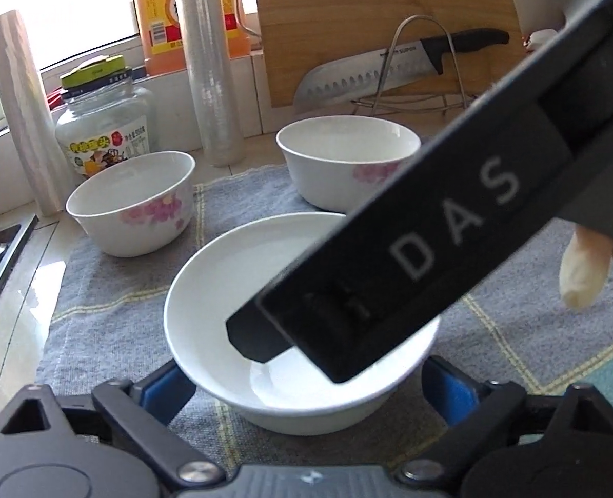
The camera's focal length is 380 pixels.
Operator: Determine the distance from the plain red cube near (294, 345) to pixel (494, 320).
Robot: Can't see any plain red cube.
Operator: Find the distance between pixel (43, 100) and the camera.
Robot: 0.329 metres.
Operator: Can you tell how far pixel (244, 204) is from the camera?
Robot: 0.325 metres.
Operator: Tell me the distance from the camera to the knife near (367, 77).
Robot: 0.393 metres.
